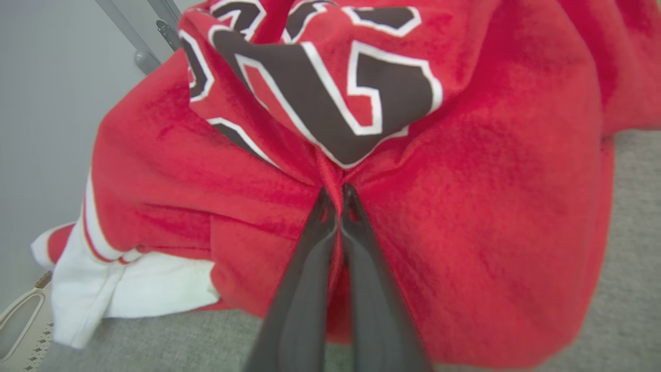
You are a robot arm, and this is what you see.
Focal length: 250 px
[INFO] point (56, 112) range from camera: 38.2 cm.
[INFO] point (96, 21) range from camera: 41.6 cm.
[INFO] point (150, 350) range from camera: 10.4 cm.
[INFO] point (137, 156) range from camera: 11.5 cm.
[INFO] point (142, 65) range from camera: 50.3 cm.
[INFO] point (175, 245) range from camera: 10.8 cm.
